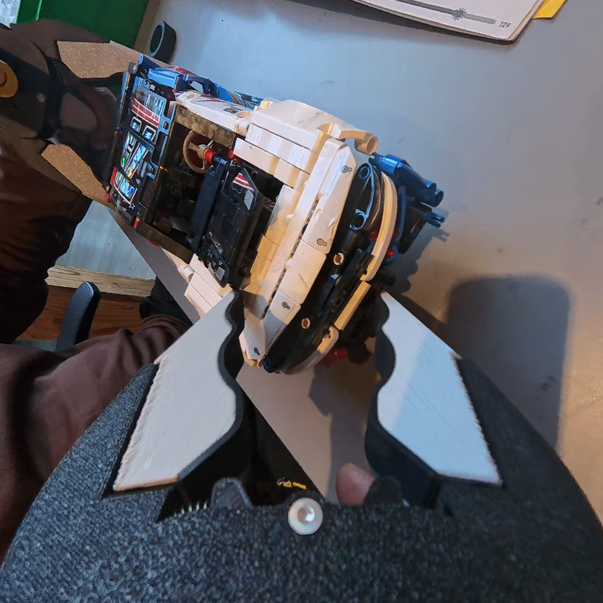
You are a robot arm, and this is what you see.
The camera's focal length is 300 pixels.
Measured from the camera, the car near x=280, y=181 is 143 mm away.
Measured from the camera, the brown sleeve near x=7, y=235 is 380 mm away.
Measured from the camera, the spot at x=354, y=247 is 124 mm away.
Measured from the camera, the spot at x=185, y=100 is 177 mm away.
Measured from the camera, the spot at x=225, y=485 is 57 mm away.
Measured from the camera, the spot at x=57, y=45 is 268 mm away.
